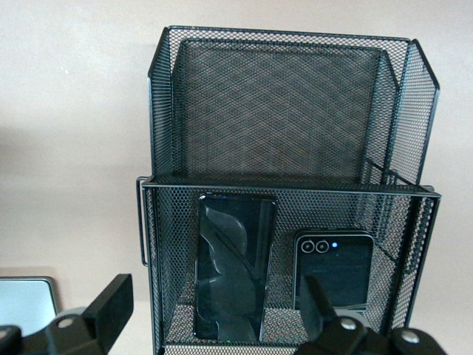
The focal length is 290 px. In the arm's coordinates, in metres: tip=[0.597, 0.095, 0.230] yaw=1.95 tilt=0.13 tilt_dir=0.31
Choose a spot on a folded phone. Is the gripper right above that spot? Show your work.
Folded phone: at (332, 269)
Going straight down, the gripper lands at: (226, 219)
Gap right in the image ≈ 0.098 m
Gap up in the image ≈ -0.050 m
Image right, in the arm's axes = (cos(yaw), sin(yaw)) = (cos(1.95), sin(1.95)) = (-0.370, 0.929)
Image up, in the arm's axes = (-sin(yaw), cos(yaw)) = (-0.929, -0.370)
Move = gap right × image right + gap up × image up = 0.098 × (-0.370, 0.929) + (-0.050) × (-0.929, -0.370) = (0.010, 0.110) m
New position = tip + move = (0.597, 0.095) + (0.010, 0.110) = (0.607, 0.205) m
Length of the move = √(0.010² + 0.110²) = 0.110 m
Lined up (within 0.02 m)? 0.110 ≥ 0.02, so no
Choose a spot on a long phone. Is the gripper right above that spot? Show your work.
Long phone: at (233, 266)
Going straight down, the gripper lands at: (226, 219)
Gap right in the image ≈ 0.006 m
Gap up in the image ≈ -0.047 m
Image right, in the arm's axes = (cos(yaw), sin(yaw)) = (cos(1.95), sin(1.95)) = (-0.370, 0.929)
Image up, in the arm's axes = (-sin(yaw), cos(yaw)) = (-0.929, -0.370)
Move = gap right × image right + gap up × image up = 0.006 × (-0.370, 0.929) + (-0.047) × (-0.929, -0.370) = (0.041, 0.023) m
New position = tip + move = (0.597, 0.095) + (0.041, 0.023) = (0.638, 0.118) m
Length of the move = √(0.041² + 0.023²) = 0.047 m
Lined up (within 0.02 m)? 0.047 ≥ 0.02, so no
